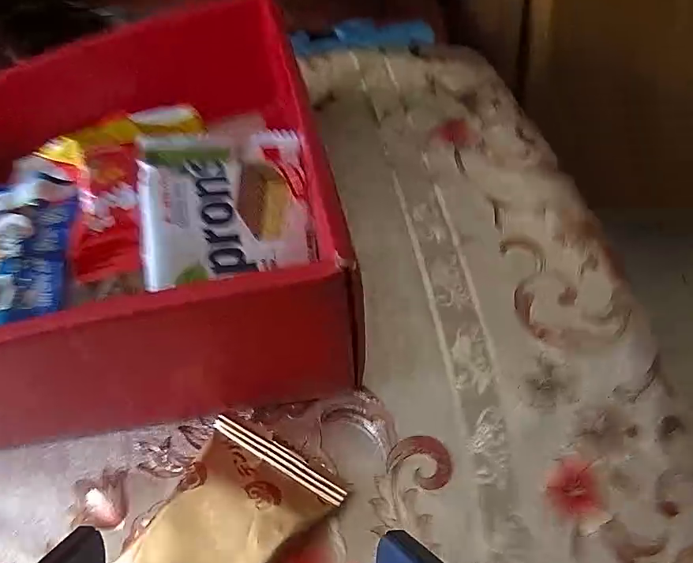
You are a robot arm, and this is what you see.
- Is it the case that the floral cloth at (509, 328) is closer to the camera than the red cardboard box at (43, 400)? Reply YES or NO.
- NO
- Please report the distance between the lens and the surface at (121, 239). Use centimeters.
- about 20 cm
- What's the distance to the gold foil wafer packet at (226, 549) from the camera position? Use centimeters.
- about 16 cm
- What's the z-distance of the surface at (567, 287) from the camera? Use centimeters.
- about 22 cm
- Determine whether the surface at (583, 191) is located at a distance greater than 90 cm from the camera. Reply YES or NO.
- NO
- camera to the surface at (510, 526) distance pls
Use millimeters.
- about 172 mm
